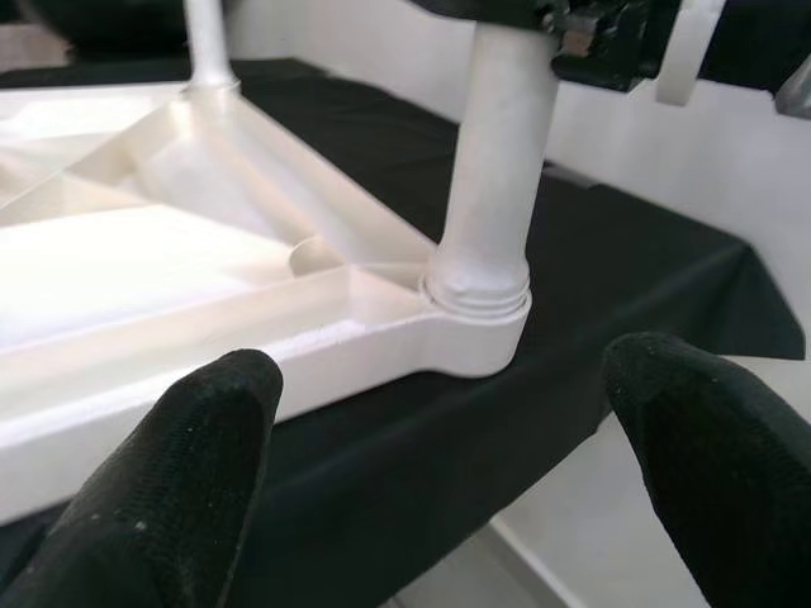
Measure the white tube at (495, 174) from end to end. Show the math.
Actual size ≈ 12.3 cm
Opposite edges: (472, 316), (519, 31)
Apparent size = √((519 − 472)² + (316 − 31)²) = 289 px
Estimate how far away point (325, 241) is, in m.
0.293
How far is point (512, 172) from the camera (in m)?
0.223
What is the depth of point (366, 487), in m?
0.224
